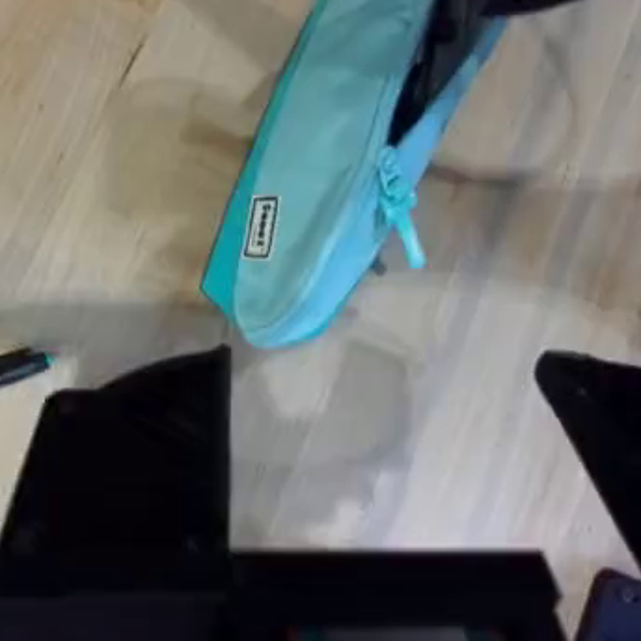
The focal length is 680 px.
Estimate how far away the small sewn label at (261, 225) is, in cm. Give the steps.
Real size ≈ 3.3 cm
Edge pixels: (257, 257), (265, 196)
Apparent size = sqrt((265 - 257)^2 + (257 - 196)^2) = 62 px
Depth = focal length * real size / apparent size = 680 * 3.3 / 62 = 36.2 cm
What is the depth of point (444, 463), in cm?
40.2
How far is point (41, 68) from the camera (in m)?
0.390
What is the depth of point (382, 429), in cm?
39.9
